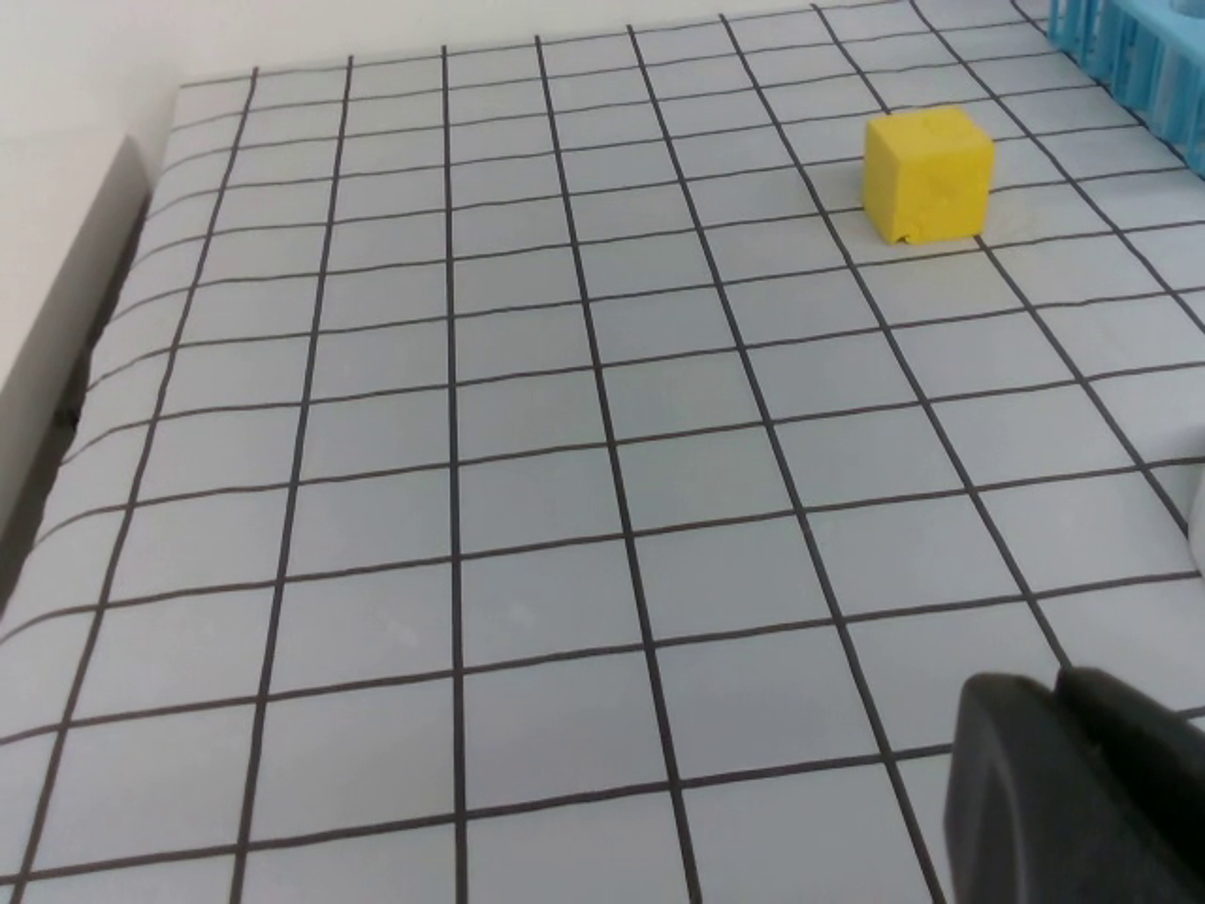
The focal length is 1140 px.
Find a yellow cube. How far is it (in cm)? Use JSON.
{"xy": [927, 183], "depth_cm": 43.3}
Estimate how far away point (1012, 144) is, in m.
0.51
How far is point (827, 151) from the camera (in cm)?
51.8
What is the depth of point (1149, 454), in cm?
34.8
